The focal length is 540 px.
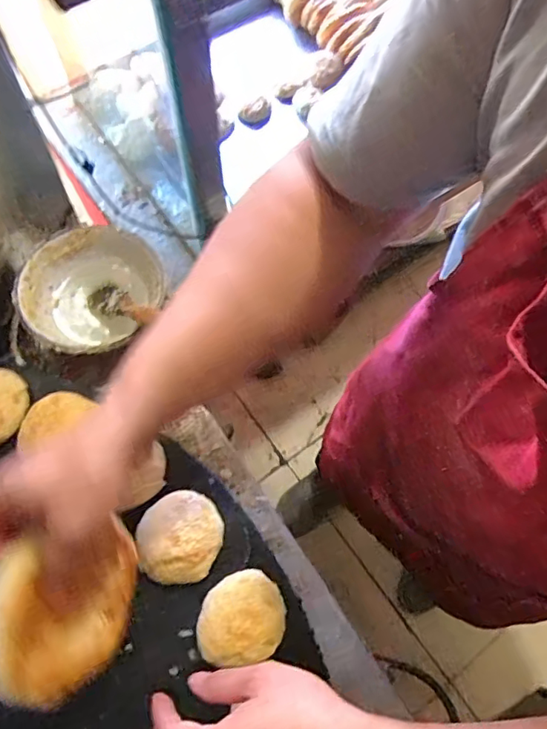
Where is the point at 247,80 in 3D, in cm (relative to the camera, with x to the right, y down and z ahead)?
(-5.0, -54.8, 103.6)

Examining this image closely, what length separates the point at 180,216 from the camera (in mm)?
957

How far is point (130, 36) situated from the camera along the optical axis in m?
1.062

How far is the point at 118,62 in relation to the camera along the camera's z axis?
42.78 inches

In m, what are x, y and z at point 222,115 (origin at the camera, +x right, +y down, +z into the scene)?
(-0.100, -0.482, 1.040)

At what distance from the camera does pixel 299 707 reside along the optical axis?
0.326m

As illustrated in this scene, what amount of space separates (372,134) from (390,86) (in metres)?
0.028

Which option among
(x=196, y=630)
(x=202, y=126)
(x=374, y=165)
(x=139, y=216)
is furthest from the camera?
(x=202, y=126)

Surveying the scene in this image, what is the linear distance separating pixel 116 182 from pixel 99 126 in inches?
5.06

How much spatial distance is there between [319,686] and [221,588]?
0.138 metres

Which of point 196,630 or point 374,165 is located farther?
point 196,630

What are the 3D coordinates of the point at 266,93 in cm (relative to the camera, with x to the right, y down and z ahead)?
(-1.5, -54.3, 107.7)

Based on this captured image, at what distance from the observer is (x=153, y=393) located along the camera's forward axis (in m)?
0.341

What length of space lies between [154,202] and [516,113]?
823mm

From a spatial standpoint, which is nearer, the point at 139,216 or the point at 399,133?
the point at 399,133

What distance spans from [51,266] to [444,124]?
44.1 cm

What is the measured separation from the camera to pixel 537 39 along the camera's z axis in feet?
0.678

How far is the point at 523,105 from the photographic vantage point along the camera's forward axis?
0.220 metres

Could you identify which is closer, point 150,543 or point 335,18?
point 150,543

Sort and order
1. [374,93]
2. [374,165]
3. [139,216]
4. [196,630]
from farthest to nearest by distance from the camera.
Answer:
[139,216] > [196,630] > [374,165] > [374,93]

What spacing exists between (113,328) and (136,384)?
243 mm

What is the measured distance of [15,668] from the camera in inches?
13.33

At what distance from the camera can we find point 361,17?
1.055 metres
